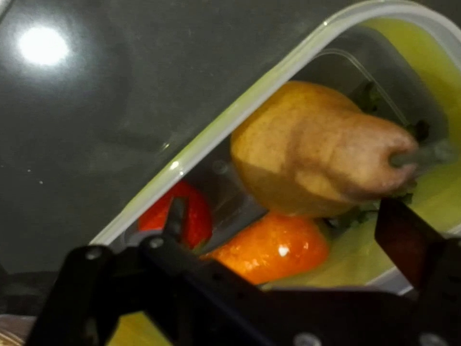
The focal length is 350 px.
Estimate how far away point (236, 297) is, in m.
0.084
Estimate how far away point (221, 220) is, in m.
0.232
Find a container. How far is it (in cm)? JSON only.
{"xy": [386, 41], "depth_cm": 18.1}
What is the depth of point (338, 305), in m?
0.090
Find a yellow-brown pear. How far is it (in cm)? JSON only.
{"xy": [312, 148], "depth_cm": 14.8}
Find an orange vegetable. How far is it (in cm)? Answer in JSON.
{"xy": [278, 249], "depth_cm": 18.7}
